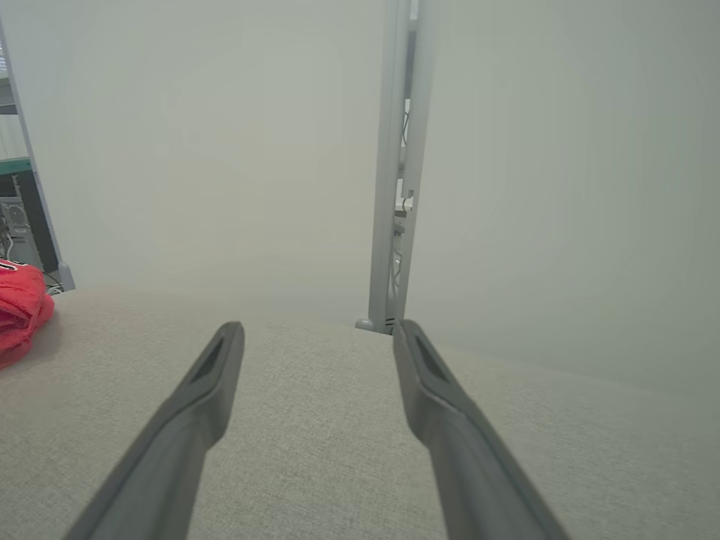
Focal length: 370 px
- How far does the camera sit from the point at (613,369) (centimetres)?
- 64.6 cm
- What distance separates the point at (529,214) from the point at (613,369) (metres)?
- 0.291 m
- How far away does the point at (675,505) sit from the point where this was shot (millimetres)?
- 259 mm
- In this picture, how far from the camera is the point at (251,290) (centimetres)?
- 81.9 cm
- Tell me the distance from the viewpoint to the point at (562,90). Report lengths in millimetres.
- 542 mm
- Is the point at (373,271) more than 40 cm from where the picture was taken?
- yes
